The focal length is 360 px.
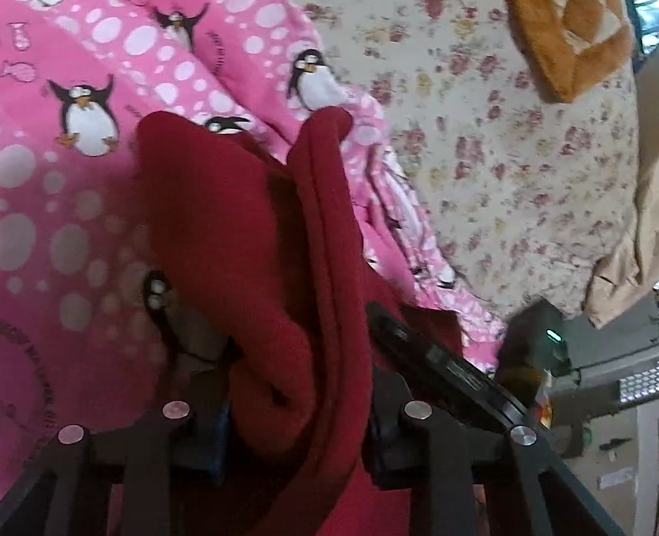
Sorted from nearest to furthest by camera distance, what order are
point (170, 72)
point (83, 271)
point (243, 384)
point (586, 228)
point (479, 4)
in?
point (243, 384), point (83, 271), point (170, 72), point (479, 4), point (586, 228)

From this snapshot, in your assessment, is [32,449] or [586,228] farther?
[586,228]

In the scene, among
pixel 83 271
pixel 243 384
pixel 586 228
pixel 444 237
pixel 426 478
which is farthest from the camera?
pixel 586 228

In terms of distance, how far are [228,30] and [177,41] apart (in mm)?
40

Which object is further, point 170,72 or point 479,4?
point 479,4

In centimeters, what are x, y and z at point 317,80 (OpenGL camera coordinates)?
(-0.7, 13.7, -23.6)

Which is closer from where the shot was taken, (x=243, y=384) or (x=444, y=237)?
(x=243, y=384)

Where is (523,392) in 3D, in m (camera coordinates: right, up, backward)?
(0.132, -0.084, -0.205)

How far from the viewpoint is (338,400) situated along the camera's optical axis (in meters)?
0.089

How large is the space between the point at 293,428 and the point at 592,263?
0.881 metres

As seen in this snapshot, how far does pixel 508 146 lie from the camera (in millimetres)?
430

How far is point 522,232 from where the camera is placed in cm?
54.1

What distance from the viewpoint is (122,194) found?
146 mm

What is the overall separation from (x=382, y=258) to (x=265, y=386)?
0.297 metres

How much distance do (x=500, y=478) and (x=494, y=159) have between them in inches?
17.76

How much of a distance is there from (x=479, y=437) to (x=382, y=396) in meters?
0.030

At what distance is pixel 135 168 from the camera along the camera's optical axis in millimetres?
157

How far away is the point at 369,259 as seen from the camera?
0.362 metres

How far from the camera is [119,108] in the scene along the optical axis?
0.516 ft

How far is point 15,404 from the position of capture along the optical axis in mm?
78

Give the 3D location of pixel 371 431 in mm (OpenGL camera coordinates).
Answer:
(11, -42, -85)

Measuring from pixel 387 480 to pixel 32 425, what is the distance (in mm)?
114

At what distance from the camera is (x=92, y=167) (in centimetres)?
13.4
